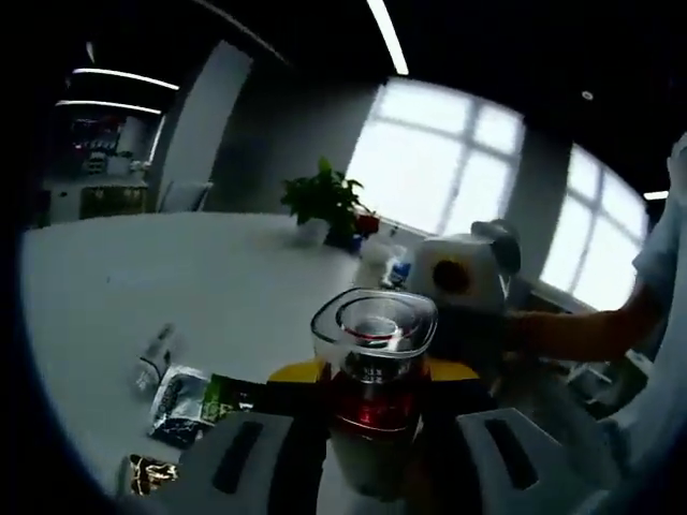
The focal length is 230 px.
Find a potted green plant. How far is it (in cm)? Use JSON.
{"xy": [323, 201], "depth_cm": 90.3}
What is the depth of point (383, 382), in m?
0.076
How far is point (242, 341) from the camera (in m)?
0.295
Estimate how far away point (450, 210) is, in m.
2.149
